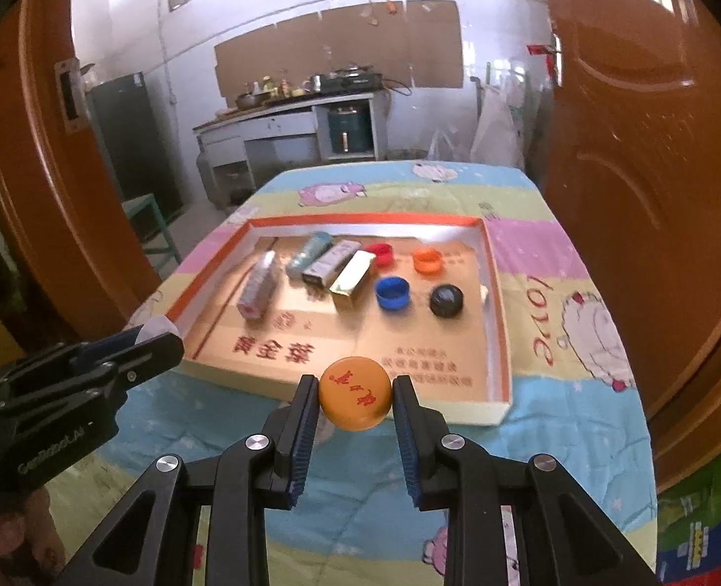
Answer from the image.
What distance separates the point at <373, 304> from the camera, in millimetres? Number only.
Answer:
271
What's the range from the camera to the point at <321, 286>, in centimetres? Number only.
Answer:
29.2
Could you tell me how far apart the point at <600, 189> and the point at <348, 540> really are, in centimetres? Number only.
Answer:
82.5
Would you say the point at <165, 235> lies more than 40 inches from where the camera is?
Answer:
yes
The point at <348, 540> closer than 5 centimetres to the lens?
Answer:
no
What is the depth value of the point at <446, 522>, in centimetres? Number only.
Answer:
13.4
